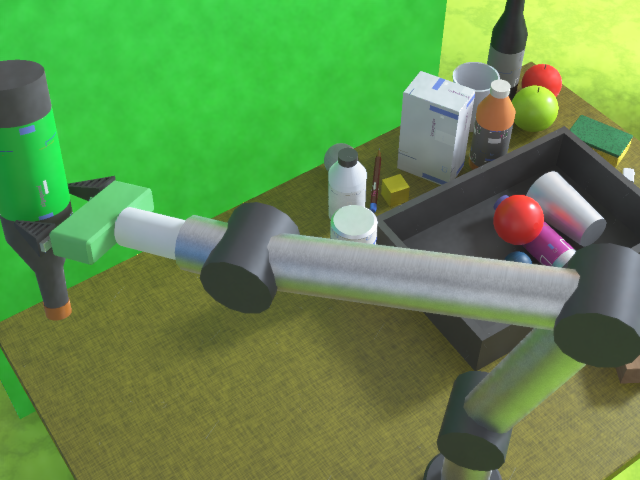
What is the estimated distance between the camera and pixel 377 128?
6.633 ft

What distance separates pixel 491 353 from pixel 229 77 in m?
0.720

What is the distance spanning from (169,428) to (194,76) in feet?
2.174

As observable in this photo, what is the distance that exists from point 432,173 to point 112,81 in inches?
21.51

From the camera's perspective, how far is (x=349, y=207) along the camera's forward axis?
4.320 ft

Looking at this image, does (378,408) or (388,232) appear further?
(388,232)

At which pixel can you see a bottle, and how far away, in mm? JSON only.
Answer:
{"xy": [346, 181], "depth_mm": 1385}

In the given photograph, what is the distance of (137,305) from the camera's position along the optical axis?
1356 millimetres

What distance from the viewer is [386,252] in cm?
85.2

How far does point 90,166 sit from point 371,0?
614 millimetres

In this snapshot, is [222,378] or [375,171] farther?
[375,171]

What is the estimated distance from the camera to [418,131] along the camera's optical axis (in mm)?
1458

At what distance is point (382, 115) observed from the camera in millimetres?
2002

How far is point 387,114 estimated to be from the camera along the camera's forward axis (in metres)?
2.011

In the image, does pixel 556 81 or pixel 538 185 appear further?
pixel 556 81

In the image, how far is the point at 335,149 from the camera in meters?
1.493

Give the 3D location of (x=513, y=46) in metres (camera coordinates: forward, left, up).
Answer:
(1.545, -0.325, 0.325)

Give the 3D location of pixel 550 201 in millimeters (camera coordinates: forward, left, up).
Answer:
(1402, -351, 59)
